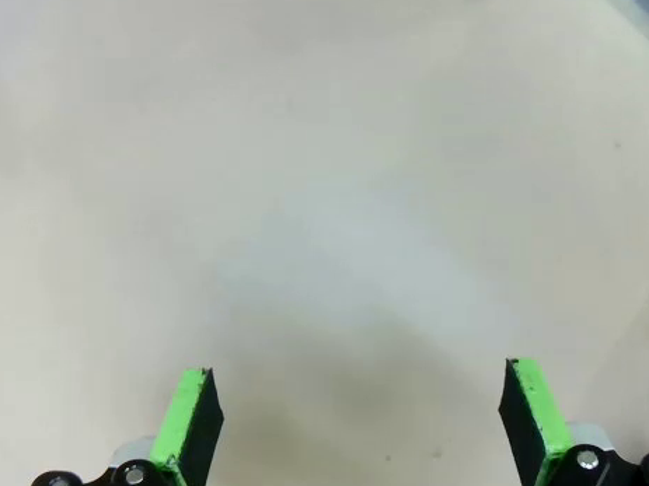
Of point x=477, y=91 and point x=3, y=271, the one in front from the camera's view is point x=3, y=271.
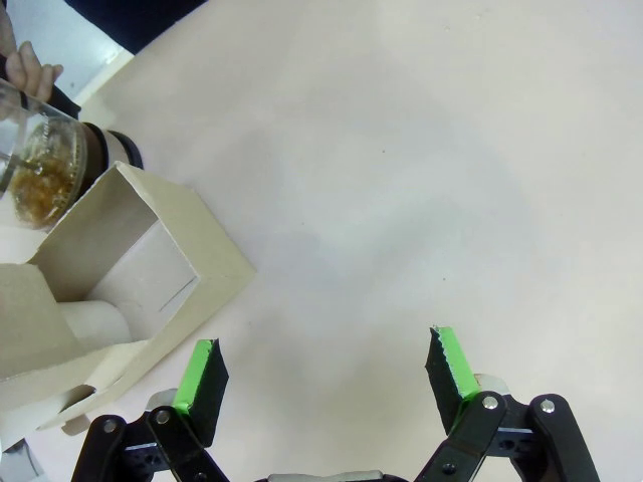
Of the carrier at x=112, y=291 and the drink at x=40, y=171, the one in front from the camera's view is the drink.
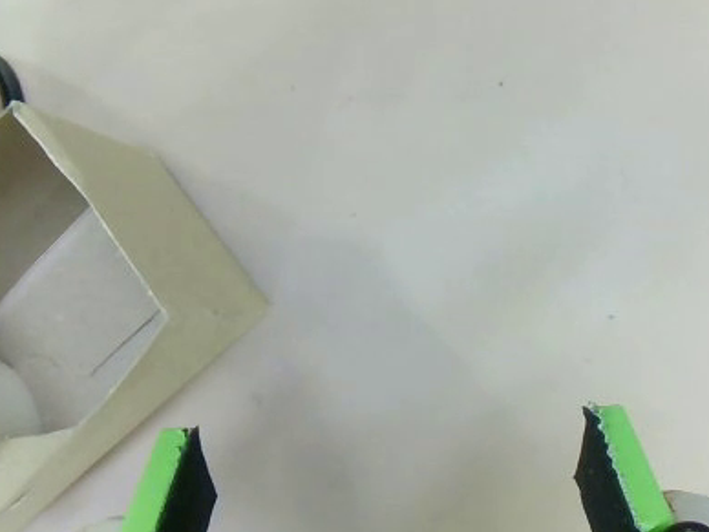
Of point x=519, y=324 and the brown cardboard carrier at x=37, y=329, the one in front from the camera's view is point x=519, y=324.
